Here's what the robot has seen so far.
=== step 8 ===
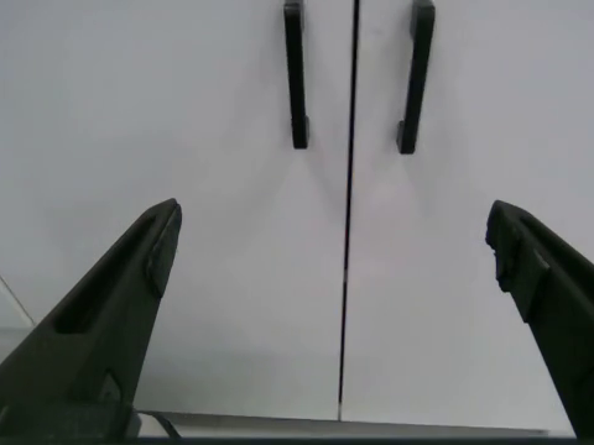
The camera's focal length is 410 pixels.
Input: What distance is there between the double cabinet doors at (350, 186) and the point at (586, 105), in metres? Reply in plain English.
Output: 0.169 meters or so.
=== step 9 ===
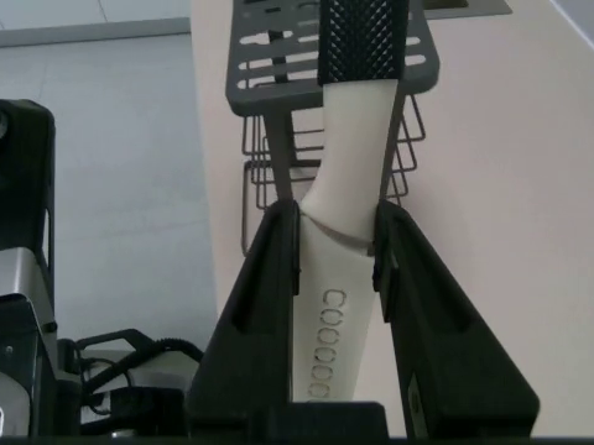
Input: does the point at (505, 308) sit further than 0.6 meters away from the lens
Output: No
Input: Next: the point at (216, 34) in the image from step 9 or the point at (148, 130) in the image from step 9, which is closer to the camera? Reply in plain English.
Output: The point at (216, 34) in the image from step 9.
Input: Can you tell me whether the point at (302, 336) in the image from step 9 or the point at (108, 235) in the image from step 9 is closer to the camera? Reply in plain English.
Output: Closer: the point at (302, 336) in the image from step 9
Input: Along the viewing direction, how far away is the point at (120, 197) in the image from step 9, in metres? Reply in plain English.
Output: I'd estimate 1.276 meters.
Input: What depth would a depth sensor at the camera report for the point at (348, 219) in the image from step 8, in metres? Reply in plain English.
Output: 0.344 meters, roughly.
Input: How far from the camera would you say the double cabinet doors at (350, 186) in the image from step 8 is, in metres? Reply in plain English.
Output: I'd say 0.323 meters.
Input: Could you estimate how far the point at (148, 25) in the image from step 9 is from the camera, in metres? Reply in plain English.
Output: About 1.686 meters.
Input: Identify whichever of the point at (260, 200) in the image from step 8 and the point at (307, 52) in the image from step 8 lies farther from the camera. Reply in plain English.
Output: The point at (260, 200) in the image from step 8 is further away.
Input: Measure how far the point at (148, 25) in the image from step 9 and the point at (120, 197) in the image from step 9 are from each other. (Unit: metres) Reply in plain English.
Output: My estimate is 0.848 meters.
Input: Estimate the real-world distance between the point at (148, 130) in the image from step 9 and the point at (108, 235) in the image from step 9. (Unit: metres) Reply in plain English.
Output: I'd say 0.426 meters.
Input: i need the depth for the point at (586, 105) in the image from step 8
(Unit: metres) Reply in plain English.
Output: It's about 0.264 meters away.
